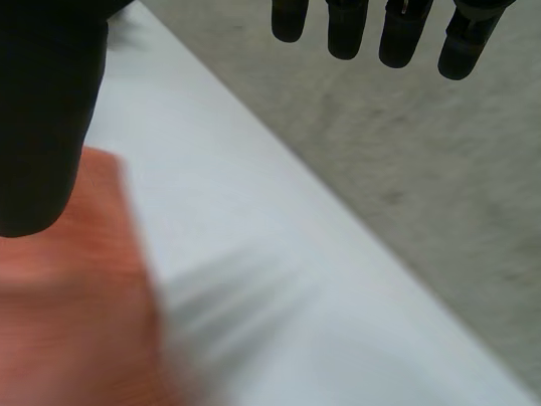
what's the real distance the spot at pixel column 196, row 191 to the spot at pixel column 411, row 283 37.7 centimetres.
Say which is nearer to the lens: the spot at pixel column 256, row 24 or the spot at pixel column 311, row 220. The spot at pixel column 311, row 220.
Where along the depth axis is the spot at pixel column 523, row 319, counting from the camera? 57.1 centimetres.
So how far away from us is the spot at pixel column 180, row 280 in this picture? 33.3 centimetres.
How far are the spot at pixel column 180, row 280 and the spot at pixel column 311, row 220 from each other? 26.8 centimetres.
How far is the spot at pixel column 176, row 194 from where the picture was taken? 41.5 centimetres.
